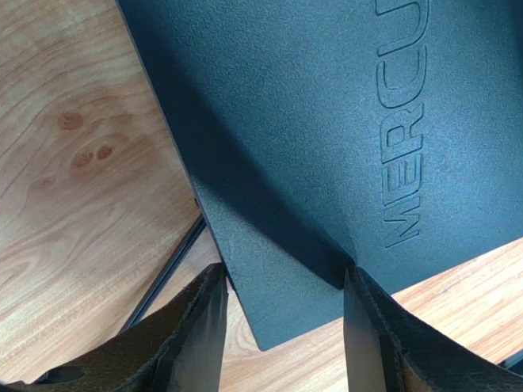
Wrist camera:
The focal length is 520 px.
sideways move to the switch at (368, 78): 0.7 inches right
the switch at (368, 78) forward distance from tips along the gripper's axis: 0.3 inches
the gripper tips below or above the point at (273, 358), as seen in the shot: above
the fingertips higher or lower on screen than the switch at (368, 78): lower
